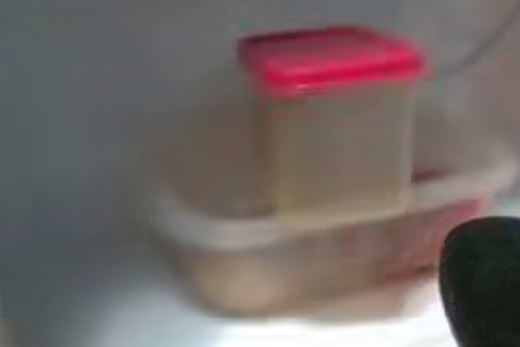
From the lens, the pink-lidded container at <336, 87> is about 29.6 cm away.
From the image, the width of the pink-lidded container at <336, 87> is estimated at 6.4 cm.
